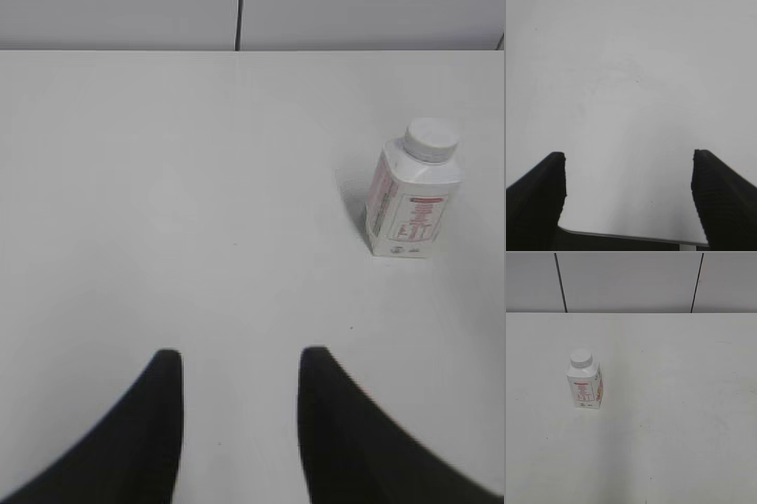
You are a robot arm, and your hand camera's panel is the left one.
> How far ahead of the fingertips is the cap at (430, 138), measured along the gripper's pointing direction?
approx. 260 mm
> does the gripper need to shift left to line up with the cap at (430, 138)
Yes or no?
no
